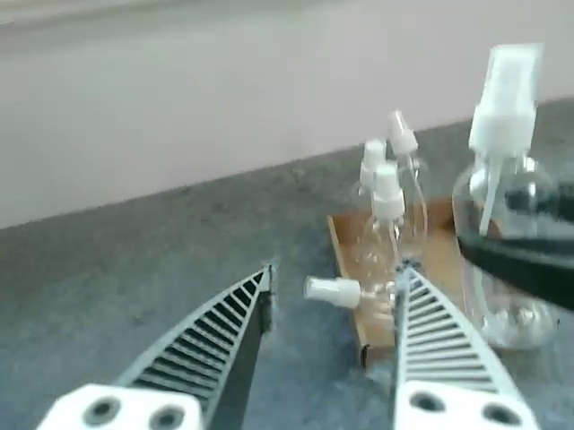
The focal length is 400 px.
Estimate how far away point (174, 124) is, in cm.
48.9
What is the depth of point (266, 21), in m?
0.44
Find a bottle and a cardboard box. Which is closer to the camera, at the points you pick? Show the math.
Bottle: pixel (417, 201), depth: about 42.6 cm
Cardboard box: pixel (441, 260), depth: about 38.0 cm
Compare the depths: 38.0 < 42.6
Answer: cardboard box
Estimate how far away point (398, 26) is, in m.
0.49
